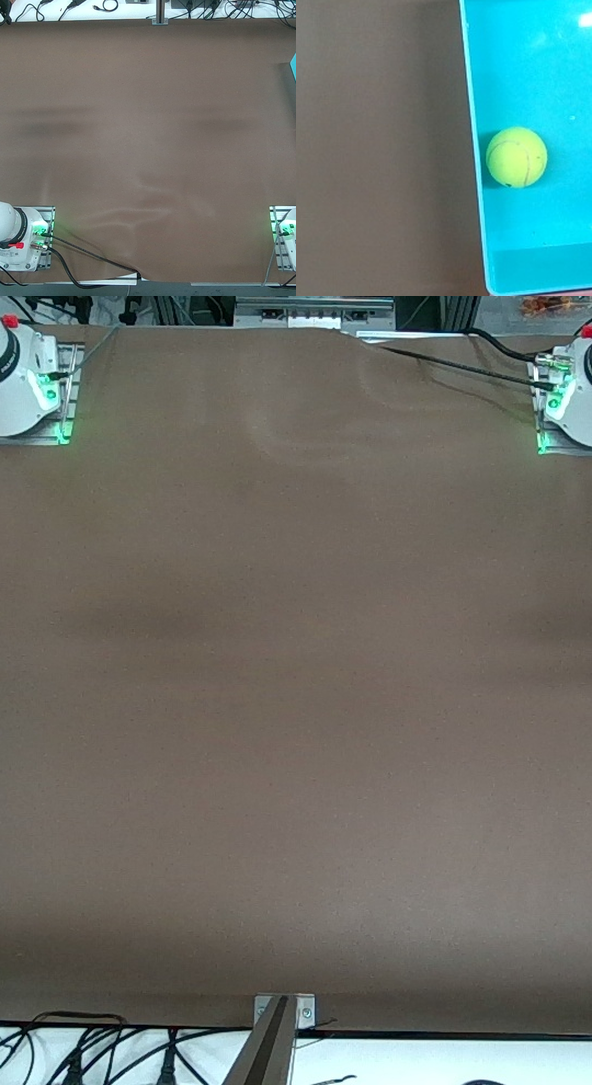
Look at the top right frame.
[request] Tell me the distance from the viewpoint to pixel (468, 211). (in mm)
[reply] ~539 mm
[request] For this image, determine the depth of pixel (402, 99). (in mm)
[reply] ~524 mm
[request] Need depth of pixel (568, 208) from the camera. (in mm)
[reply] ~550 mm
